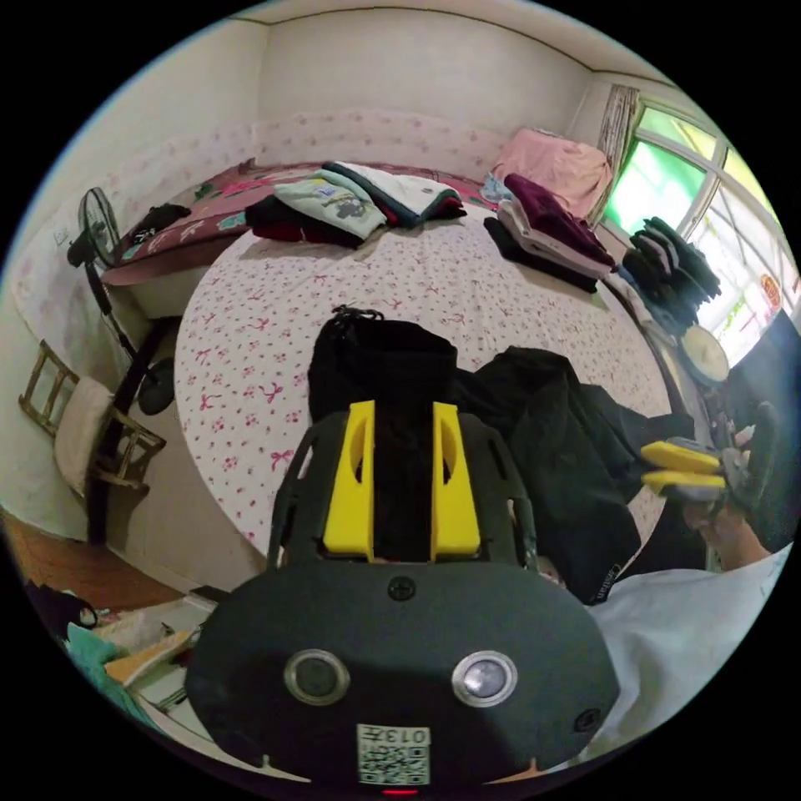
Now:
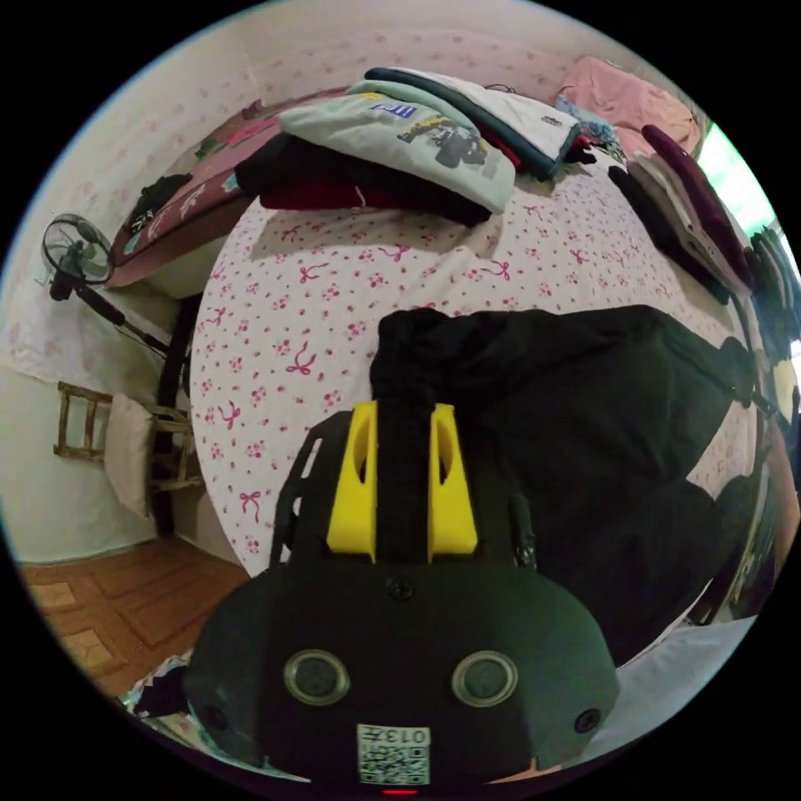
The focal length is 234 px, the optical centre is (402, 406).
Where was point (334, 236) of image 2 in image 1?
[286, 253]
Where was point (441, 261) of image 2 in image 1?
[335, 263]
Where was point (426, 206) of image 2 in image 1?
[332, 239]
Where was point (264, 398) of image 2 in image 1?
[231, 310]
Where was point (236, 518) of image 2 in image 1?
[188, 368]
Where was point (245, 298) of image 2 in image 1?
[232, 275]
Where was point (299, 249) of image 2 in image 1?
[267, 258]
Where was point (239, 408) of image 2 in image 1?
[215, 315]
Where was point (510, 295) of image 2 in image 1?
[367, 274]
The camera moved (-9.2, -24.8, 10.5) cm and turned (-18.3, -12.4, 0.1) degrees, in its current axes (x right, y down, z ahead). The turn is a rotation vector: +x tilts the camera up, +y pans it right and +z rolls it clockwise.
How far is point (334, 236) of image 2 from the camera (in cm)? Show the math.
Same point in image 1: (286, 253)
Lens distortion: too large to triangulate
Depth by eye ≈ 21.6 cm
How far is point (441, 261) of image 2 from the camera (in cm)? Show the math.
Same point in image 1: (335, 263)
Lens distortion: too large to triangulate
Depth by eye ≈ 20.3 cm
